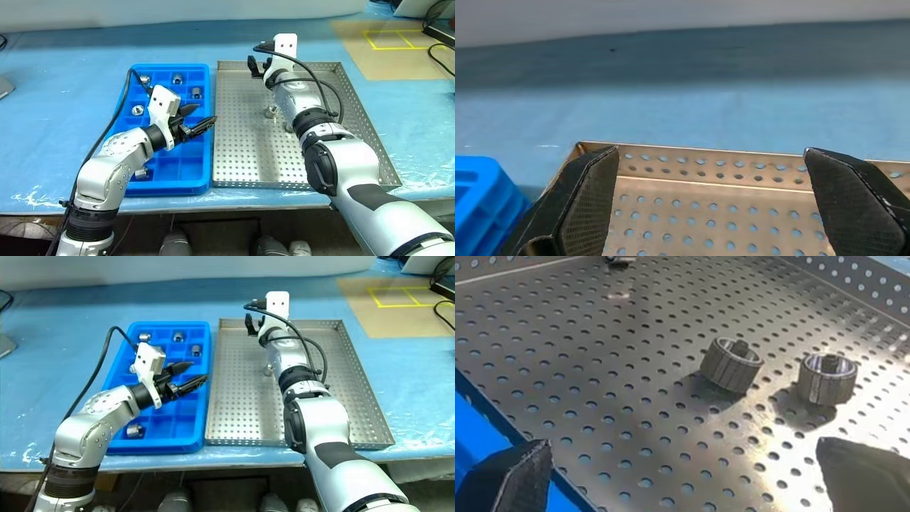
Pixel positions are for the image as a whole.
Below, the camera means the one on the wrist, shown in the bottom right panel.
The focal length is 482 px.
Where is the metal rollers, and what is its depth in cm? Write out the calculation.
Position in the image: (731, 363)
Opposite edges: (706, 352), (755, 376)
Size in the image = √((755 - 706)² + (376 - 352)²) = 55 px
Physical size ≈ 3.4 cm
Depth = focal length × physical size / size in the image = 482 × 3.4 / 55 = 29.8 cm
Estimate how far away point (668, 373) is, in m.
0.313
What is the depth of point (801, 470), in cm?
26.9
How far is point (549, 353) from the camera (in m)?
0.303
